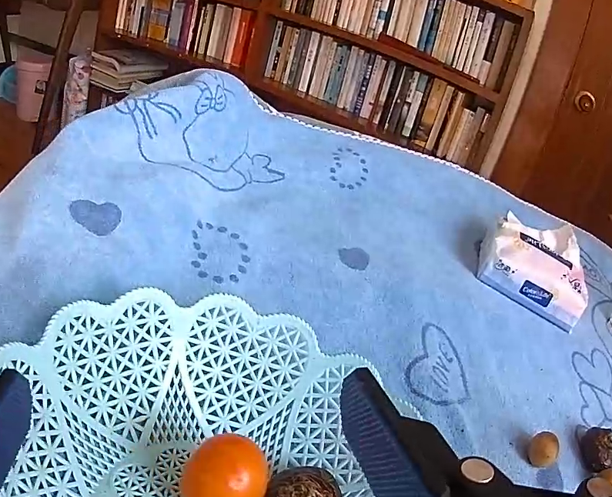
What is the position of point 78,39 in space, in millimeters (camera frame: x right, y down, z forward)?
(-1024, -1010, 1898)

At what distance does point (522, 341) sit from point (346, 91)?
1228mm

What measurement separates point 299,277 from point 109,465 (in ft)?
0.69

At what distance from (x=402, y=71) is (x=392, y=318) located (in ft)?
3.93

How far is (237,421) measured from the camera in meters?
0.24

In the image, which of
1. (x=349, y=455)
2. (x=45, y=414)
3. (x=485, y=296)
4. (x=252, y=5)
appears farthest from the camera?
(x=252, y=5)

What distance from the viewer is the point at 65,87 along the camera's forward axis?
1.86m

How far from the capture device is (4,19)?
7.541ft

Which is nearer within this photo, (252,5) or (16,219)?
(16,219)

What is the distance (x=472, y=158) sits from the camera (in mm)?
1362

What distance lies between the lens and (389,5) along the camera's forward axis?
131.5cm

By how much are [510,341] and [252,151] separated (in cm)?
32.6

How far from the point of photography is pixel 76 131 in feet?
1.05

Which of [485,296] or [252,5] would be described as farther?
[252,5]

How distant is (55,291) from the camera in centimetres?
21.7

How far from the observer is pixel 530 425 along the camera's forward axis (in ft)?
1.06

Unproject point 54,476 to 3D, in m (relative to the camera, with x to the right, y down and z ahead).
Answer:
(-0.100, 0.097, 0.161)

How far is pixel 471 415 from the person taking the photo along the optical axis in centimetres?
31.3

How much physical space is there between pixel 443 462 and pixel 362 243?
1.184 feet

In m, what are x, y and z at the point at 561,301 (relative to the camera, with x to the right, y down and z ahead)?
(0.270, 0.052, 0.439)

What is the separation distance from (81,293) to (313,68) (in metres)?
1.43

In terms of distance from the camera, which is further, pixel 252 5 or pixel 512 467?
pixel 252 5

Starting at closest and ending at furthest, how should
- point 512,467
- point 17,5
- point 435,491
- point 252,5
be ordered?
1. point 435,491
2. point 512,467
3. point 252,5
4. point 17,5
